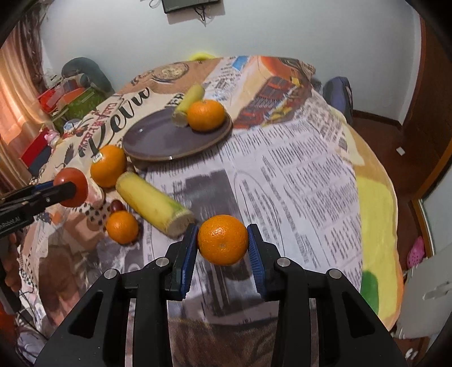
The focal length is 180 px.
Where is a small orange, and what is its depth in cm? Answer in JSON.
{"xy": [222, 236], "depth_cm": 10.0}
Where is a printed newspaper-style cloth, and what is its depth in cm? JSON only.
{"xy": [292, 171], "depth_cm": 21.2}
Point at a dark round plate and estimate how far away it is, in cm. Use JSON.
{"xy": [154, 139], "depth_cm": 28.7}
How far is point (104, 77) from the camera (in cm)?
106.5
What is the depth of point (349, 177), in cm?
19.3
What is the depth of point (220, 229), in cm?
10.2
